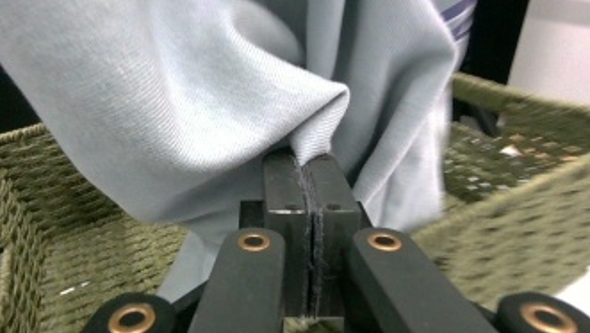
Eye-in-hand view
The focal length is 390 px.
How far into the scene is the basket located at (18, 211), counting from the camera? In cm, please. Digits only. 30.1
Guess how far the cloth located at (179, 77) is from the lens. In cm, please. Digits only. 8.9
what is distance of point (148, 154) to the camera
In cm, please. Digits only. 8.8
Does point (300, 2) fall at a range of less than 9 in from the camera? yes
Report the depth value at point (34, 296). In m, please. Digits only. 0.271
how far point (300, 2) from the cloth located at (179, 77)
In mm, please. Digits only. 51
